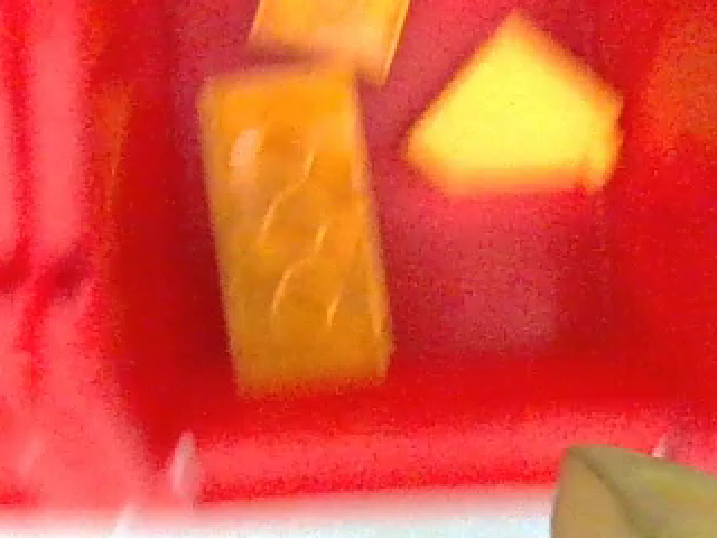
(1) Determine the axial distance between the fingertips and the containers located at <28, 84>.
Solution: Looking down the gripper's axis, the fingertips are behind the containers located at <28, 84> by 58 millimetres.
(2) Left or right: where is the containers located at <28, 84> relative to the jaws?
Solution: To reach the containers located at <28, 84>, the hand has to go left.
